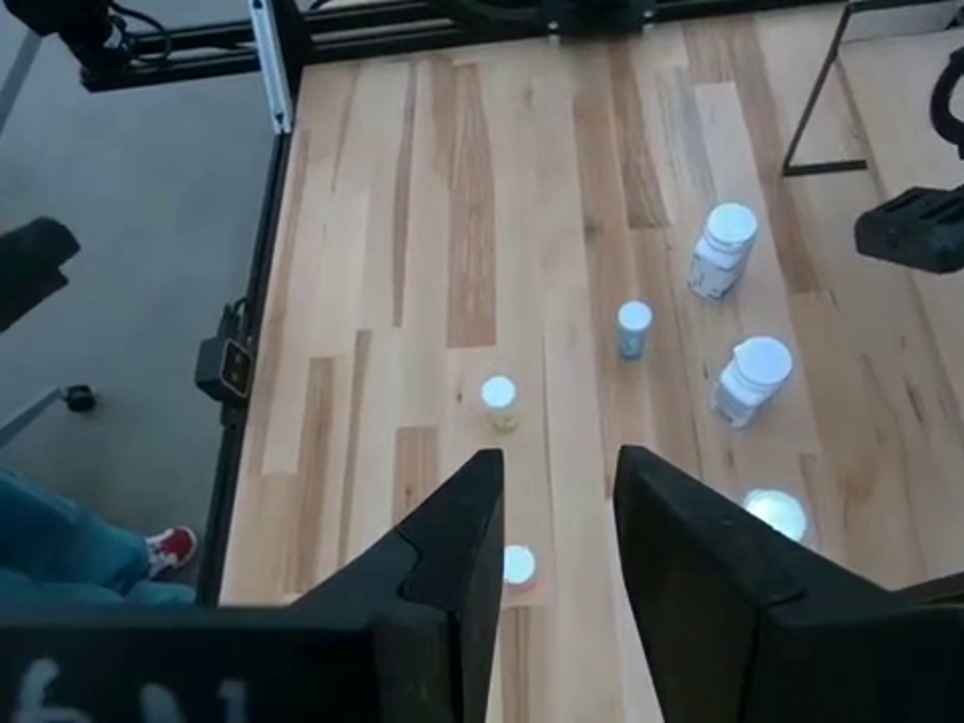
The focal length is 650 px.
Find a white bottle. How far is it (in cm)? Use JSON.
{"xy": [730, 231], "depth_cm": 52.4}
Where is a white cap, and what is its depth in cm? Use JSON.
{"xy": [521, 561], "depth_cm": 45.6}
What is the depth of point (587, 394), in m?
0.570
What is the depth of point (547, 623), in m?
0.495
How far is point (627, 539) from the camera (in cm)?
9.6
